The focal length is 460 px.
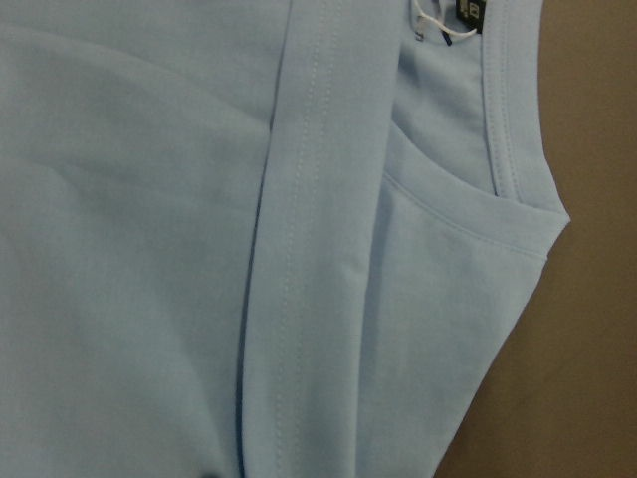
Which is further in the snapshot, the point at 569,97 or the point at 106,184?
the point at 569,97

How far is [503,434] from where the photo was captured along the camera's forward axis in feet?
0.53

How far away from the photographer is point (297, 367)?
0.519ft

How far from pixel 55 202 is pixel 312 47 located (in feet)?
0.36

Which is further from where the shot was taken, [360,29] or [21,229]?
[360,29]

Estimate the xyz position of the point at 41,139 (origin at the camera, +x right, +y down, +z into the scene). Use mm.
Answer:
(-99, -35, 164)

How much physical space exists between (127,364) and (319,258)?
0.07m

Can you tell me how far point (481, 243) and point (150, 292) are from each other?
0.395 ft

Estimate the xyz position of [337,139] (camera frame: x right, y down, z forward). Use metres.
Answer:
(0.007, -0.037, 0.175)

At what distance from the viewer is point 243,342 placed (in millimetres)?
158

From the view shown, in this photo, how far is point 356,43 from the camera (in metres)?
0.18

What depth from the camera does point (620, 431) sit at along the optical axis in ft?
0.55

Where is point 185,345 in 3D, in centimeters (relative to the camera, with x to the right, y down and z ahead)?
(-4.5, 3.6, 15.6)

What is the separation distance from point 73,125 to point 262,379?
11.3 centimetres

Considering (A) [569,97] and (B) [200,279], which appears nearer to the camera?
(B) [200,279]

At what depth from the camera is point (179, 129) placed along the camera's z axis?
16.9cm

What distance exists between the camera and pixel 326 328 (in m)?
0.16

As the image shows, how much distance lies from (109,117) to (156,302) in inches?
2.75

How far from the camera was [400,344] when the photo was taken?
163 millimetres

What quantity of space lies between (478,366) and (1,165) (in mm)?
182

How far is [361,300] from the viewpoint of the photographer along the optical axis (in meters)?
0.17
